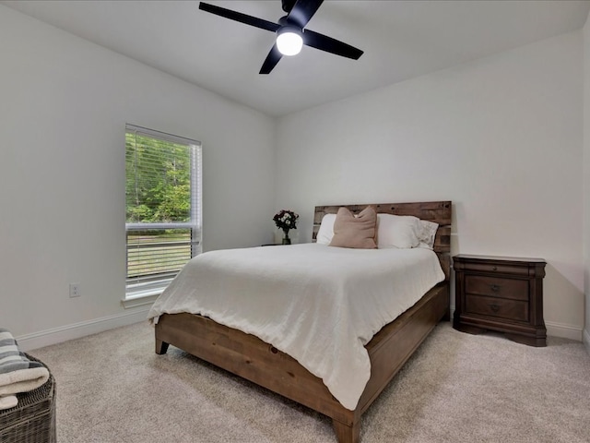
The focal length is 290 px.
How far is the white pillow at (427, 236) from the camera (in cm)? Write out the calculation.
Edge pixels: (428, 220), (428, 248)
Real span: about 28.4 cm
Span in pixels = 248 - 220 = 28 px
Depth = focal length * real span / span in pixels = 290 * 28.4 / 28 = 294.1 cm
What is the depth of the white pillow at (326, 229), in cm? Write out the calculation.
Edge pixels: (331, 213), (322, 244)
Real span: about 37.9 cm
Span in pixels = sqrt((331 - 322)^2 + (244 - 213)^2) = 32 px
Depth = focal length * real span / span in pixels = 290 * 37.9 / 32 = 343.5 cm
